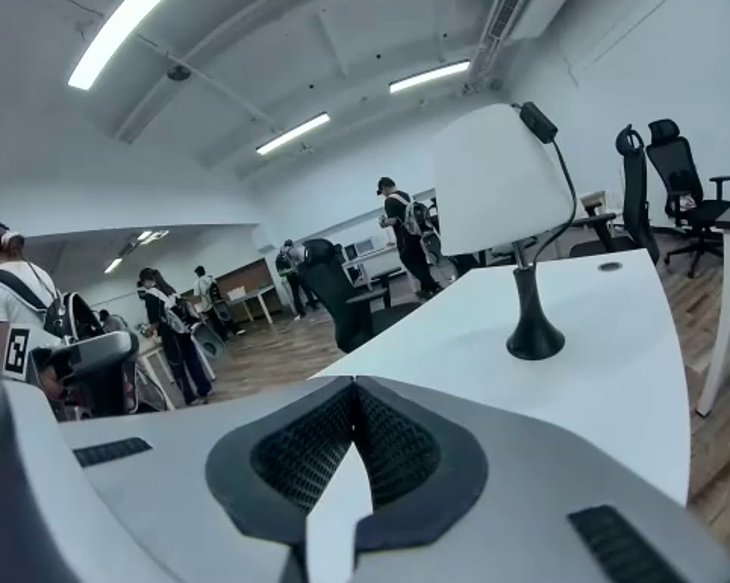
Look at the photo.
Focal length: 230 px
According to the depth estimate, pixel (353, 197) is 4.33 m from the camera.
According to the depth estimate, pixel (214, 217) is 3.42 m from the camera.
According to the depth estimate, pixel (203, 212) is 3.18 m from the camera.
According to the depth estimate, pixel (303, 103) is 2.82 m from the camera.
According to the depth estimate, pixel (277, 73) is 2.15 m from the camera.
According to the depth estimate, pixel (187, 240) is 4.22 m from the camera.
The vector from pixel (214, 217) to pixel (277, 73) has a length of 2.56 m.
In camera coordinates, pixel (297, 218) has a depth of 4.62 m.
